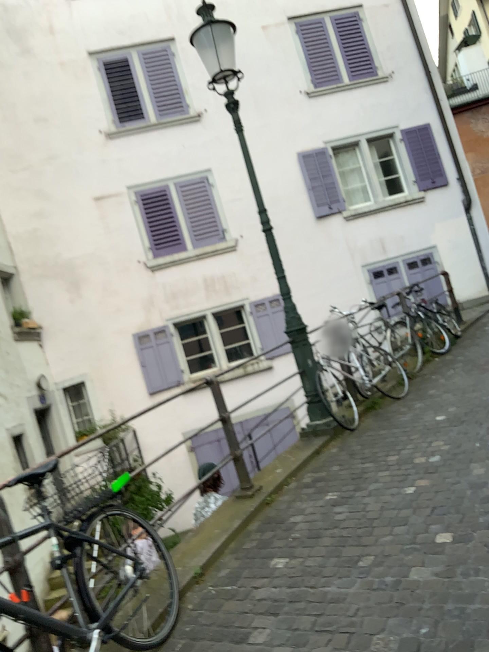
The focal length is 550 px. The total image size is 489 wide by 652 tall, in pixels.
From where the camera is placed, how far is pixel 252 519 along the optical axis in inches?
146

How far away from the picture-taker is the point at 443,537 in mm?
2795

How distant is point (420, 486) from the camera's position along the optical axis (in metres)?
3.46

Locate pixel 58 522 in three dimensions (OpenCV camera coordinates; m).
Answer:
(-0.85, 0.90, 2.48)

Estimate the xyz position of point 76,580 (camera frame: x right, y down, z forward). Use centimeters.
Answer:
(-73, 111, 236)

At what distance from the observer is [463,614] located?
7.27ft

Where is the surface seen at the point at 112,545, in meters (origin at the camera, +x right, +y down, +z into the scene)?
(-0.66, 1.09, 2.69)

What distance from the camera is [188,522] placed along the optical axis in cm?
392

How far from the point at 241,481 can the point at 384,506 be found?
50.2 inches

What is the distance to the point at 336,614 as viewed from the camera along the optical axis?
2441 millimetres

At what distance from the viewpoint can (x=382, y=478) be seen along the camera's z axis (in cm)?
377

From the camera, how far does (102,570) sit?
257 centimetres

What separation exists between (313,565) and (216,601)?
54 centimetres

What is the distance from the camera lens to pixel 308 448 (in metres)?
4.95
